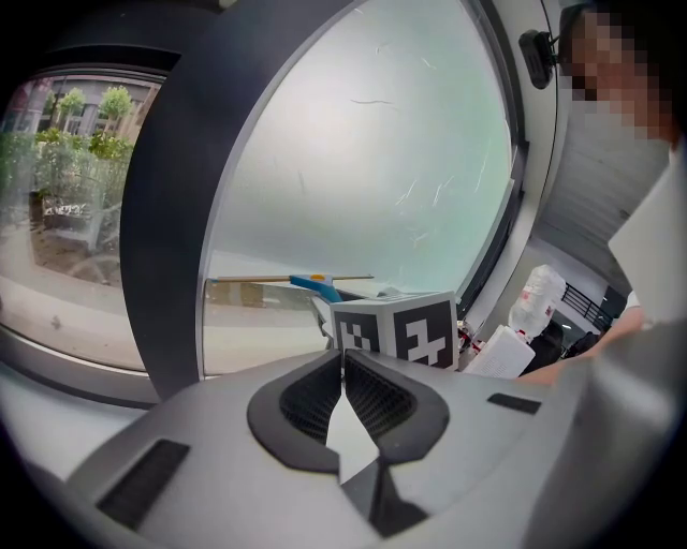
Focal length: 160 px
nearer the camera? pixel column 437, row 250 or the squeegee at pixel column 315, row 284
the squeegee at pixel column 315, row 284
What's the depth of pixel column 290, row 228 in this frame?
about 10.3 in
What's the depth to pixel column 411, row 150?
about 12.0 in
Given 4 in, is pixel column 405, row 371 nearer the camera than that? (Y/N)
Y
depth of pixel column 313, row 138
about 8.1 in
